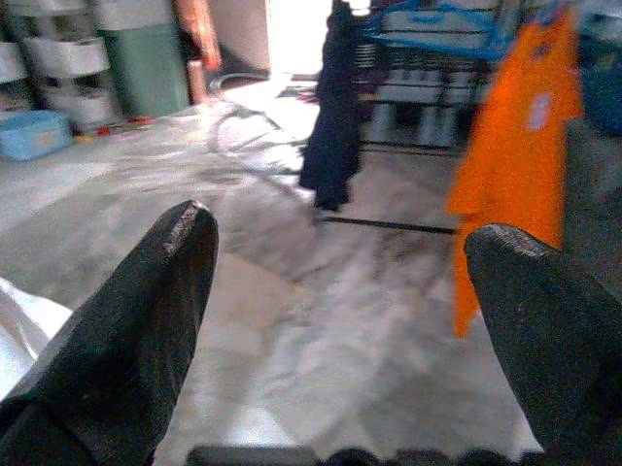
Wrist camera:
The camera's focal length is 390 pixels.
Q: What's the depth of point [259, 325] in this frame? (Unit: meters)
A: About 1.021 m.
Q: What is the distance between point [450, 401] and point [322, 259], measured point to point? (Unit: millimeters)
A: About 548 mm.
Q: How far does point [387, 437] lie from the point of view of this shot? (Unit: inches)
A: About 31.4 in.
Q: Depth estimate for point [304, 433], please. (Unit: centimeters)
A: About 79.9 cm.
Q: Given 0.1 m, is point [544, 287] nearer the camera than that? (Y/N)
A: Y.
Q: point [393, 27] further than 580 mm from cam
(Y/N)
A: Y.
